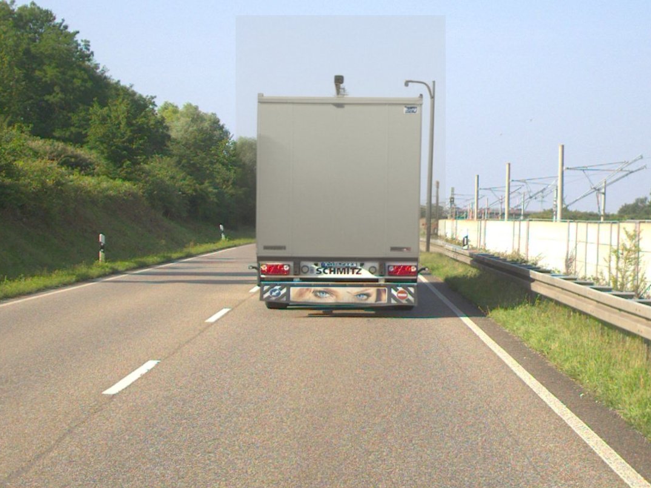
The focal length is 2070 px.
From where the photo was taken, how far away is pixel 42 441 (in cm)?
1364

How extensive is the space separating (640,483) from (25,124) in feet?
180

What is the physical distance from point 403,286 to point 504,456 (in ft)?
55.8

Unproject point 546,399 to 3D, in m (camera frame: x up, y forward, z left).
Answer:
(-1.26, 16.86, -1.80)

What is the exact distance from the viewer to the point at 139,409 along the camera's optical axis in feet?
51.7

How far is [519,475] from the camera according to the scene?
12.0 m

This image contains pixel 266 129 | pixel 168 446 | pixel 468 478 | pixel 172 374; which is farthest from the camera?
pixel 266 129

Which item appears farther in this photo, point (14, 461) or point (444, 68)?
point (444, 68)

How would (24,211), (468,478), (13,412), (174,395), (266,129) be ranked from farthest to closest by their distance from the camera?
(24,211) → (266,129) → (174,395) → (13,412) → (468,478)

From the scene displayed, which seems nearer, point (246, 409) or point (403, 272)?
point (246, 409)

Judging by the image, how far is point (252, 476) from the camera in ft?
39.1

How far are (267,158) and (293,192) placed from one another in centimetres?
69

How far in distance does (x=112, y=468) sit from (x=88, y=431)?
2079 millimetres

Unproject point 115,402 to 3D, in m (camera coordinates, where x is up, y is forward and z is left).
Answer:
(-1.23, 16.23, 1.63)

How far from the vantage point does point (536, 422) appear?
15.1m

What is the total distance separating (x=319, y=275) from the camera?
30058 mm

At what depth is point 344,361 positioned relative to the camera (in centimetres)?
2087

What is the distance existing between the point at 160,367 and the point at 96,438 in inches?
241

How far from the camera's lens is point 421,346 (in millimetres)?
23574

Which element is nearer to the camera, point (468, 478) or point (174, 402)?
point (468, 478)

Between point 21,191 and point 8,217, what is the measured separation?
380 cm

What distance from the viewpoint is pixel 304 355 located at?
21.9 m

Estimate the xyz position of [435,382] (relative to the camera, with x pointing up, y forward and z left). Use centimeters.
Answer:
(-123, 1844, -98)
